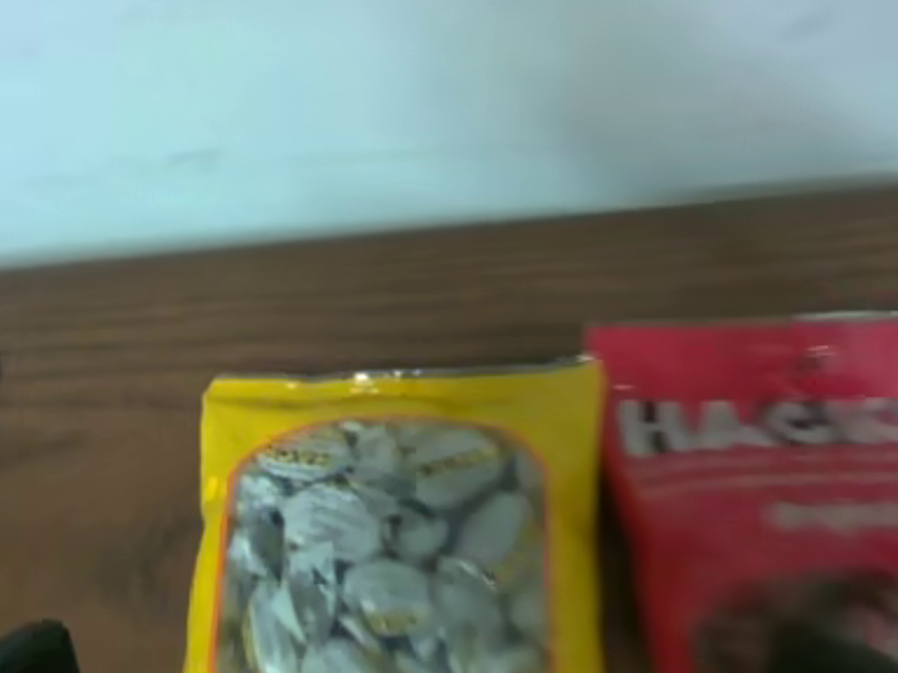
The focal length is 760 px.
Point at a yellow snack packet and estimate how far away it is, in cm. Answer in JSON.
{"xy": [394, 597], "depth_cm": 17.8}
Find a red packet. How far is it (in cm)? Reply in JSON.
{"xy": [838, 547], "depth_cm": 17.3}
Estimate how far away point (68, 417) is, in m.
0.232
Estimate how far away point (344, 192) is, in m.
0.258
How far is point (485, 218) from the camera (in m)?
0.262
